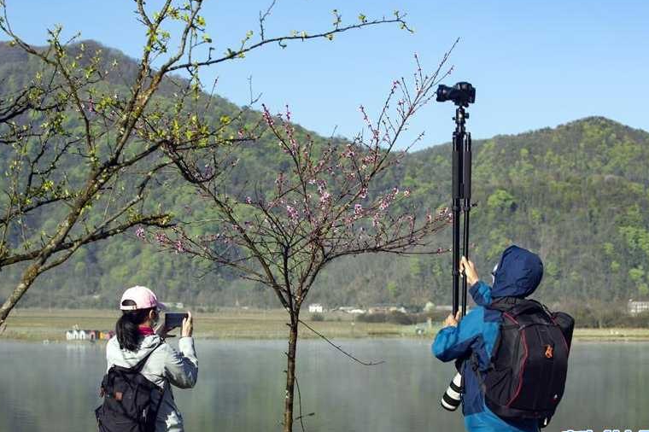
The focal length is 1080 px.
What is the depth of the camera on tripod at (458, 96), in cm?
492.2
